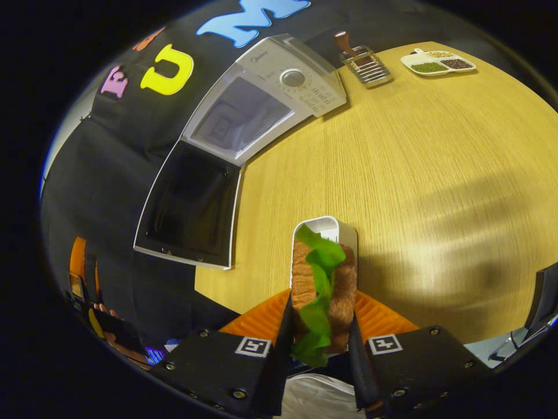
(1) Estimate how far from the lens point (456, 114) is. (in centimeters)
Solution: 13.4 centimeters
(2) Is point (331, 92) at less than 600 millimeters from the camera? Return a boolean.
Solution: True
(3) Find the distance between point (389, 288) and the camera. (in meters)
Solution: 0.158 meters
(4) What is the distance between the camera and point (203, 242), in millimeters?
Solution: 398 millimeters
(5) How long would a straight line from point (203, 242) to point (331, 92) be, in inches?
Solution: 17.4 inches
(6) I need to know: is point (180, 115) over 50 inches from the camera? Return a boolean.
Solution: False
